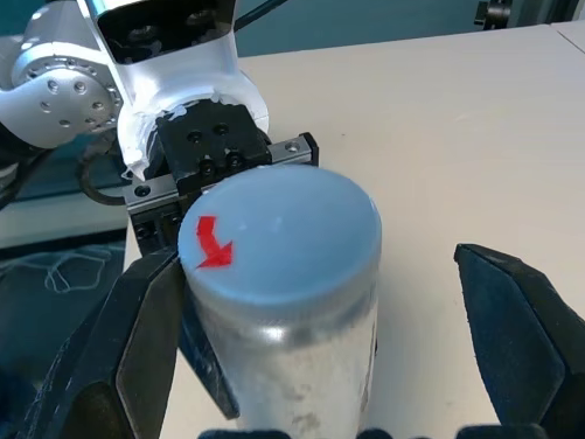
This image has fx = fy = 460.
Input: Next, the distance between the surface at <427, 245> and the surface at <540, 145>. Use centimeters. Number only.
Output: 19.9
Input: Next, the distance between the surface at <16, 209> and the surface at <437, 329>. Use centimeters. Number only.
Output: 121.9
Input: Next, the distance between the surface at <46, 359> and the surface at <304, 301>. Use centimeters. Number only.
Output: 107.1
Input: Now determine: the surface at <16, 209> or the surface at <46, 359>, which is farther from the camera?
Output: surface at <16, 209>
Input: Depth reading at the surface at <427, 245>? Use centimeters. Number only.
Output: 38.1
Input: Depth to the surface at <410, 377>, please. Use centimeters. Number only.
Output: 29.4
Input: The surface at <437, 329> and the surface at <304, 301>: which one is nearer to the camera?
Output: surface at <304, 301>
